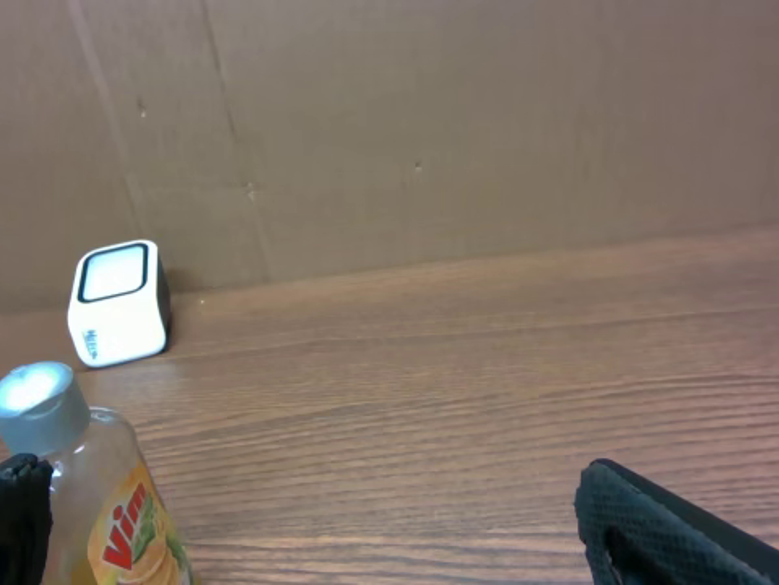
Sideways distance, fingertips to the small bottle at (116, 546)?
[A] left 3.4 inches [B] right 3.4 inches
A
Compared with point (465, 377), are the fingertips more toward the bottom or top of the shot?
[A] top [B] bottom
B
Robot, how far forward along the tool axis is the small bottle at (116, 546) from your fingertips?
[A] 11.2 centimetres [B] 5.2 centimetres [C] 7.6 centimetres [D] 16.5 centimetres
C
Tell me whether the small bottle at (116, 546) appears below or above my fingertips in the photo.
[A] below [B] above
A
